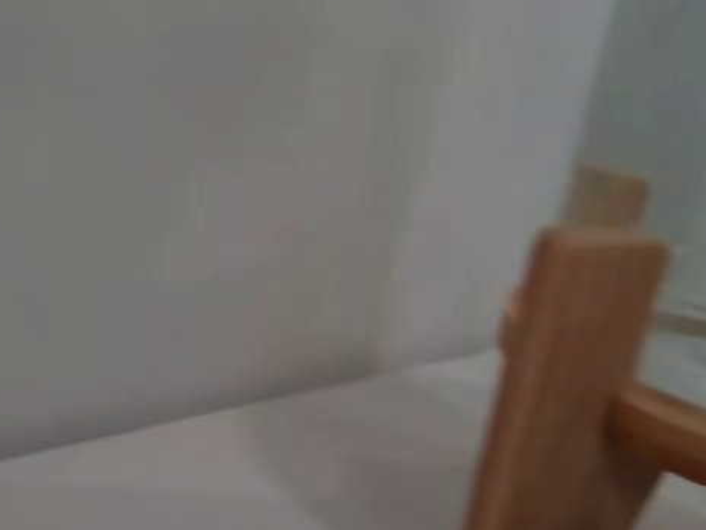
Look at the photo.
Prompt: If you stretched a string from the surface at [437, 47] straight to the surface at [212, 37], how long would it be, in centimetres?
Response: ~13.2cm

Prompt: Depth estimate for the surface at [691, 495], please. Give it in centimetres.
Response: Approximately 44.0cm.

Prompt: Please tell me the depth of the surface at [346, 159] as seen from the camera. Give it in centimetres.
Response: 43.2cm, roughly.

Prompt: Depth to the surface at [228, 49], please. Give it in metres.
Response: About 0.365m.

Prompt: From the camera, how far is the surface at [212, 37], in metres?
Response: The depth is 0.357m.

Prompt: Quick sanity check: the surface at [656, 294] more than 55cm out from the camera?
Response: no

